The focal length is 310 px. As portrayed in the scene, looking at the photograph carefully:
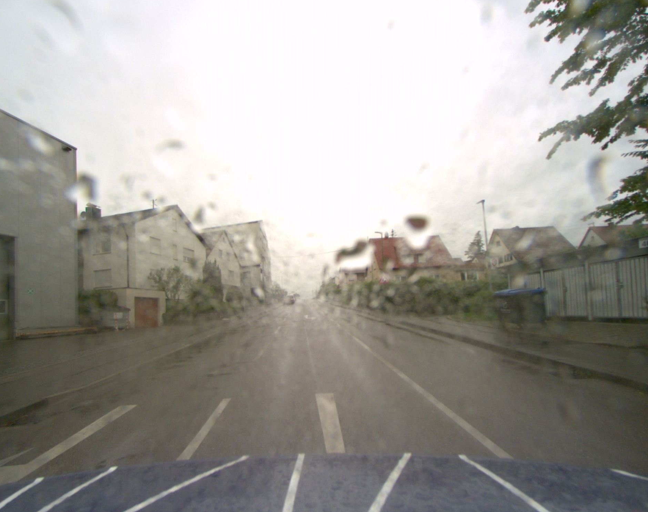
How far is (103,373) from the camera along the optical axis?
272 inches

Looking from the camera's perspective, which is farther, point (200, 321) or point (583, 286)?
point (200, 321)

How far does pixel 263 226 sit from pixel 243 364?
60.7 m

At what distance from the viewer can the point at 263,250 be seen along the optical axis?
207 feet

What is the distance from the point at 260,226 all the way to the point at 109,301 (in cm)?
4196

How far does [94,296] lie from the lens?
1771cm

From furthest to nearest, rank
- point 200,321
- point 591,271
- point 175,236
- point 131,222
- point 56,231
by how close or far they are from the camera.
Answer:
point 175,236 > point 131,222 > point 200,321 > point 56,231 > point 591,271

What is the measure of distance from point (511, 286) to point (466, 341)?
548 centimetres

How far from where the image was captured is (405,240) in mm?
48549

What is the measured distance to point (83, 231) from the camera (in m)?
25.0

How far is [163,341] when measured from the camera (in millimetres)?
12001

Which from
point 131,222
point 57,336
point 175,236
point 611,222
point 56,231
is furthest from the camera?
point 175,236

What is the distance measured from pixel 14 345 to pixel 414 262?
4129 centimetres

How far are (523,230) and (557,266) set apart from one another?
4489 cm

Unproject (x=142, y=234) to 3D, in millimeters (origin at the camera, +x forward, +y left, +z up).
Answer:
(24785, 14777, 1650)

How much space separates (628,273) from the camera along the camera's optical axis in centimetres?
922

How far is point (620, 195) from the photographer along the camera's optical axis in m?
7.95

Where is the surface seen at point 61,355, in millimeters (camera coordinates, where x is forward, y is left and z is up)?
(9123, 8397, -3156)

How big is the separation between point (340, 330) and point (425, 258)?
110 ft

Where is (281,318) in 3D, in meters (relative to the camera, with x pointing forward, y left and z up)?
(23.13, 3.27, -4.73)

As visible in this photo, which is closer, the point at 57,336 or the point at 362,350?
the point at 362,350

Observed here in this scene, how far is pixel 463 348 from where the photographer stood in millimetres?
8888

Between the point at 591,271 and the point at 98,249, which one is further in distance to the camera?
the point at 98,249
